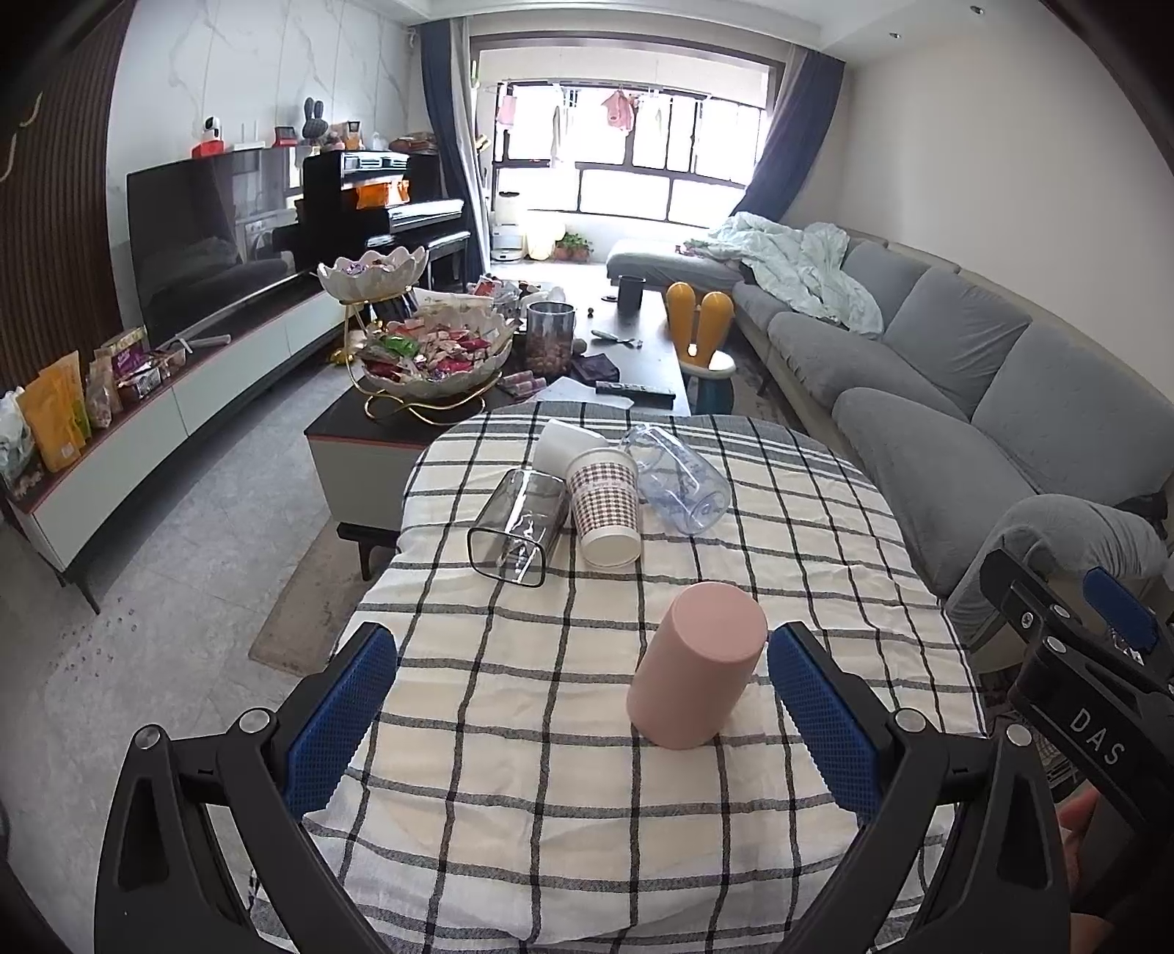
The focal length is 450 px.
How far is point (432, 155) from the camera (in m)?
2.523
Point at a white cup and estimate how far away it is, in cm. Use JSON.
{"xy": [560, 442], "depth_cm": 43.5}
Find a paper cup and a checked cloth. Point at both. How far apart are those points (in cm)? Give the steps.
Paper cup: pixel (605, 511), depth ~ 37.8 cm
Checked cloth: pixel (503, 809), depth ~ 22.8 cm
Offset across the image ~ 19.4 cm
Depth offset = 37.8 - 22.8 = 15.0 cm
Straight-line distance = sqrt(offset across the image**2 + depth offset**2) = sqrt(19.4**2 + 15.0**2) = 24.5 cm
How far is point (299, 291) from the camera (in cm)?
167.4
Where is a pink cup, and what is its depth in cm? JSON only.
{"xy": [703, 654], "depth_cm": 21.6}
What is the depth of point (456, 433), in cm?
54.8
